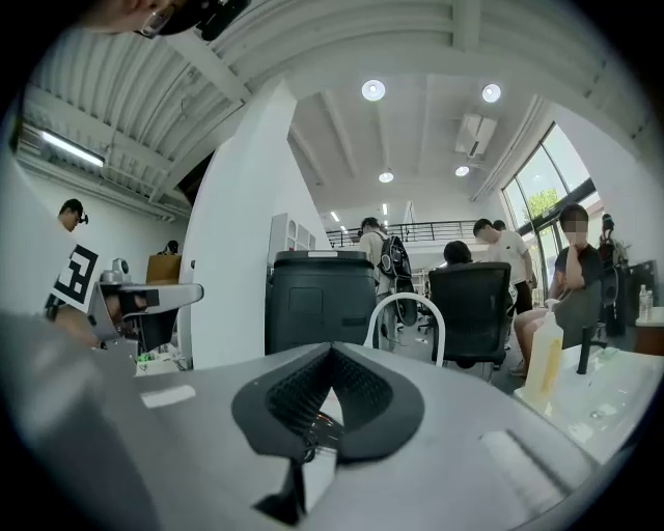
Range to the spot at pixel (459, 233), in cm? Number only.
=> 520.8
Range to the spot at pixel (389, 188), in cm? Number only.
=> 569.6
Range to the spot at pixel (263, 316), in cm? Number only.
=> 64.2
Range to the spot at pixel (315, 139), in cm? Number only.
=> 454.7
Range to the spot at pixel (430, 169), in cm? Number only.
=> 466.5
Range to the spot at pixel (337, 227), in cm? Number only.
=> 741.1
